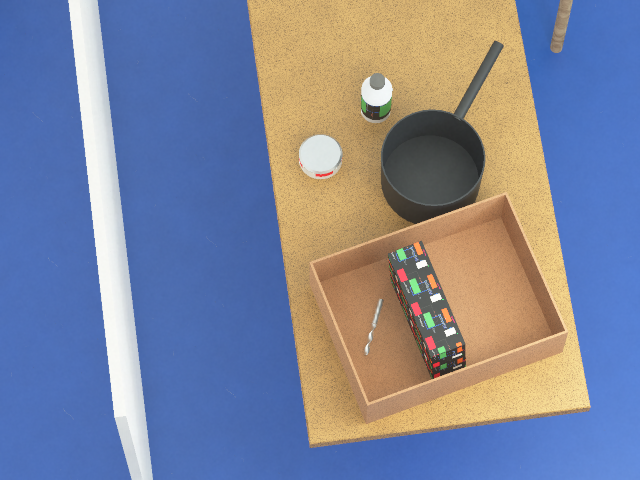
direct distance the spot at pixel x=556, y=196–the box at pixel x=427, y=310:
3 feet
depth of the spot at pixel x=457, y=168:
15 feet
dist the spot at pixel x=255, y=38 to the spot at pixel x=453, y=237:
2 feet
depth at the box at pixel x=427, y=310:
14 feet
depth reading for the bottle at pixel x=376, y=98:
15 feet
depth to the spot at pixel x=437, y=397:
15 feet
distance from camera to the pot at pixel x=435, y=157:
15 feet
